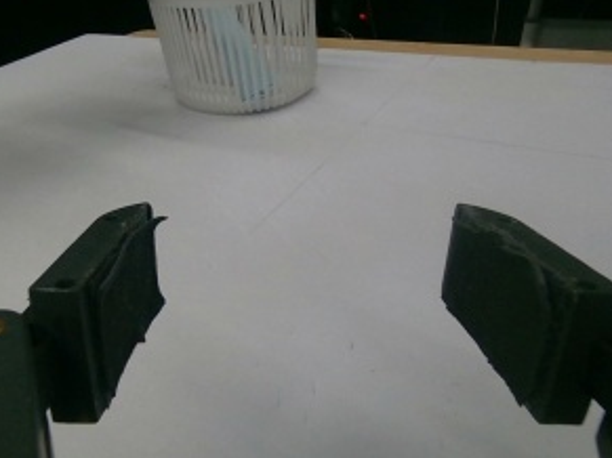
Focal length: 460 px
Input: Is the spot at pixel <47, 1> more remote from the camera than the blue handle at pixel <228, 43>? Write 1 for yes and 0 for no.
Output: 1
